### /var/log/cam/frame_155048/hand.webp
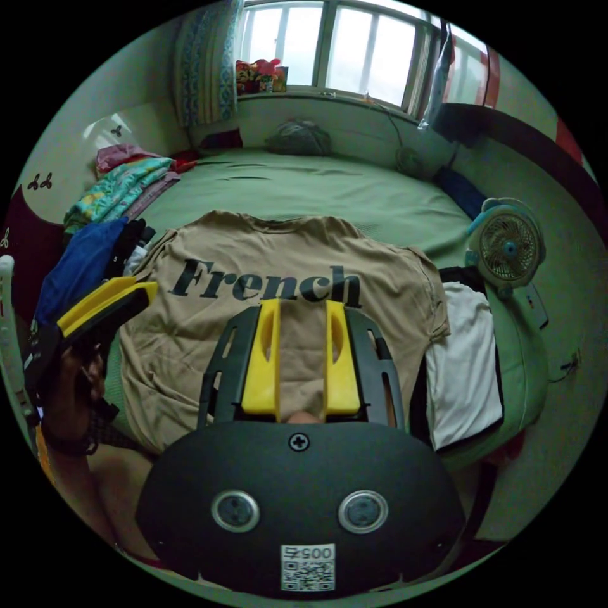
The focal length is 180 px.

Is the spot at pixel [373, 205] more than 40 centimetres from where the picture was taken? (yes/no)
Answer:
Yes.
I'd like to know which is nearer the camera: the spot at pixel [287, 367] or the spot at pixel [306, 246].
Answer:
The spot at pixel [287, 367].
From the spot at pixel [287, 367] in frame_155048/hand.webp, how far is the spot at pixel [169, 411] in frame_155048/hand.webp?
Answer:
21.0 centimetres.
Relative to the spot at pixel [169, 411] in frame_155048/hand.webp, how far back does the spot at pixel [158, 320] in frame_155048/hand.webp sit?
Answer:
6.3 centimetres.
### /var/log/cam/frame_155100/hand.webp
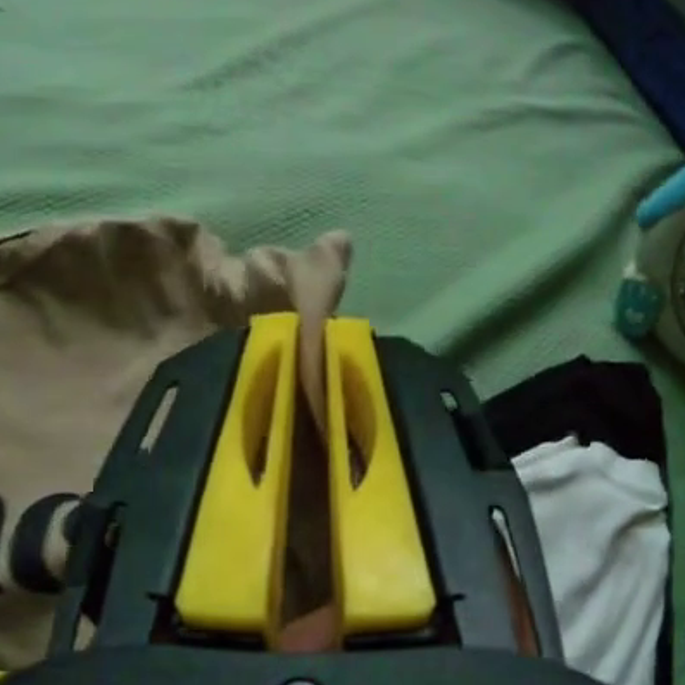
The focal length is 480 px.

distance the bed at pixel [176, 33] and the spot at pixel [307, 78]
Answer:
16.9 centimetres.
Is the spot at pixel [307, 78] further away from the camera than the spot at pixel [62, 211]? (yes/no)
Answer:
Yes.
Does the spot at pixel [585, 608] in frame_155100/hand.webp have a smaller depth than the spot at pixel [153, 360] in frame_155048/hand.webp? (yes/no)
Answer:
No.
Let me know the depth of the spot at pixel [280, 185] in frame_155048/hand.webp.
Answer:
57.5 centimetres.
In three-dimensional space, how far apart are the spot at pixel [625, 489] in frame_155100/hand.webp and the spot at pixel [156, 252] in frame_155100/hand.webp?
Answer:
38.2 centimetres.
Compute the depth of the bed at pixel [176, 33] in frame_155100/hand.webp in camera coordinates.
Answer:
48.3 centimetres.
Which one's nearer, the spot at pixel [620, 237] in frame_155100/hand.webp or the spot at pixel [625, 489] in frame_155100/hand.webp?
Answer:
The spot at pixel [625, 489] in frame_155100/hand.webp.
